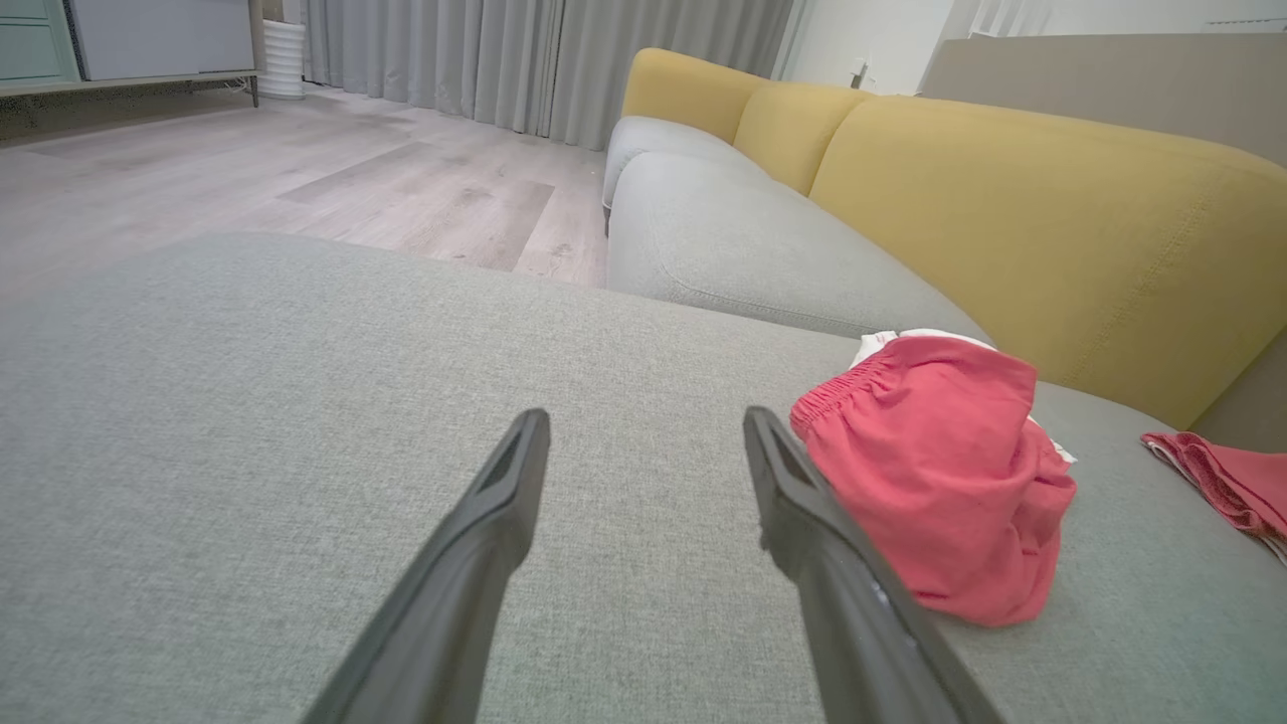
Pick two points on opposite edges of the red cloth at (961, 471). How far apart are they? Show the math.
Real size ≈ 13.5 cm
Opposite edges: (881, 350), (1046, 598)
Size in the image = √((1046 − 881)² + (598 − 350)²) = 298 px
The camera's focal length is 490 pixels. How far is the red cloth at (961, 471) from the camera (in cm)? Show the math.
Depth = focal length × real size / size in the image = 490 × 13.5 / 298 = 22.2 cm
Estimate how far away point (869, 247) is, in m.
0.95
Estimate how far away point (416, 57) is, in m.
3.14
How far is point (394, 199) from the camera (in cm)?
163.2
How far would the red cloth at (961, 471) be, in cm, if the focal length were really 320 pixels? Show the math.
Depth = focal length × real size / size in the image = 320 × 13.5 / 298 = 14.5 cm
